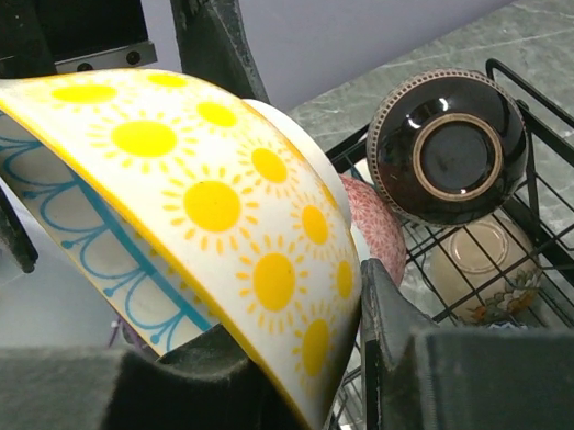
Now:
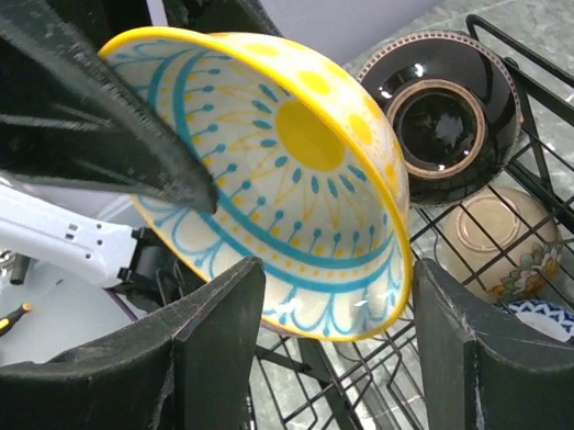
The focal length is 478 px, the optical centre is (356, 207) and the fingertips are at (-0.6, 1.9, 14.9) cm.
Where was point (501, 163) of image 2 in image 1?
[507, 194]
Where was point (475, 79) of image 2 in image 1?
[495, 116]
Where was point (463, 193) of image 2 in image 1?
[470, 217]
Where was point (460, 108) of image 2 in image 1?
[480, 140]
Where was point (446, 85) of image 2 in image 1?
[471, 119]
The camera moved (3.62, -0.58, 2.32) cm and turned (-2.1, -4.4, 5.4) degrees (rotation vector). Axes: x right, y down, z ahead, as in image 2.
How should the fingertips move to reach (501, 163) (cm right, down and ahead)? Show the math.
In image 1: (507, 194)
Lens distortion: small
Corrected for the turn = (507, 194) rotated by (2.1, 4.4, -5.4) degrees = (546, 159)
Disparity in x = 546 - 501 = 45 px
Pixels from centre = 546 - 356 = 190 px
Depth = (focal length × move right - pixels from centre × move ahead) / disparity = (478 × 3.62 - 190 × 2.32) / 45 = (1730.36 - 440.8) / 45 = 1289.56 / 45 = 28.7 cm
Right of the camera = (x - centre x) × depth / focal length = (501 - 356) × 28.7 / 478 = 8.7 cm
Down from the camera = (y - centre y) × depth / focal length = (163 - 207) × 28.7 / 478 = -2.6 cm
From the fingertips = (right, down, depth) - fingertips = (8.7, -2.6, 28.7) - (-0.6, 1.9, 14.9) = (9.3, -4.5, 13.8) cm
Between the fingers? no
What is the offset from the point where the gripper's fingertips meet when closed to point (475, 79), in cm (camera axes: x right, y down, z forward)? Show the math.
In image 1: (495, 116)
Lens distortion: small
Corrected for the turn = (495, 116) rotated by (2.1, 4.4, -5.4) degrees = (527, 80)
Disparity in x = 527 - 475 = 52 px
Pixels from centre = 527 - 356 = 171 px
Depth = (focal length × move right - pixels from centre × move ahead) / disparity = (478 × 3.62 - 171 × 2.32) / 52 = (1730.36 - 396.72) / 52 = 1333.64 / 52 = 25.6 cm
Right of the camera = (x - centre x) × depth / focal length = (475 - 356) × 25.6 / 478 = 6.4 cm
Down from the camera = (y - centre y) × depth / focal length = (79 - 207) × 25.6 / 478 = -6.9 cm
From the fingertips = (right, down, depth) - fingertips = (6.4, -6.9, 25.6) - (-0.6, 1.9, 14.9) = (7.0, -8.8, 10.7) cm
Between the fingers? no
